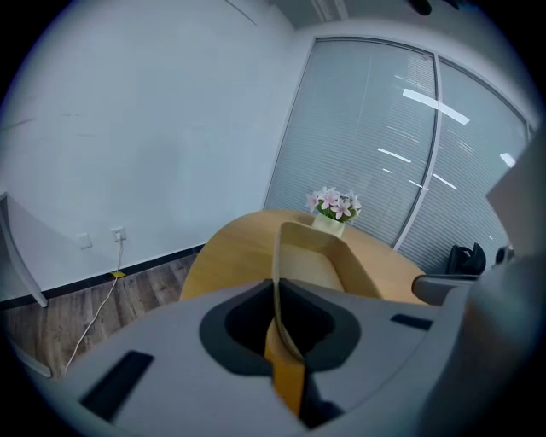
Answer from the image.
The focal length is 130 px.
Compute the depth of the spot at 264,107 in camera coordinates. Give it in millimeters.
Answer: Approx. 876 millimeters
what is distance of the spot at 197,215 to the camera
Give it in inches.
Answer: Approx. 35.8 inches
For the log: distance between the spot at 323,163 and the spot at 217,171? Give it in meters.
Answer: Approx. 0.759 meters
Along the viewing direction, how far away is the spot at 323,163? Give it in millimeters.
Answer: Approx. 809 millimeters
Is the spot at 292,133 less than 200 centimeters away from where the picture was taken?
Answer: Yes
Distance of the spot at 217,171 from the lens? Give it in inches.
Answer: Approx. 34.6 inches
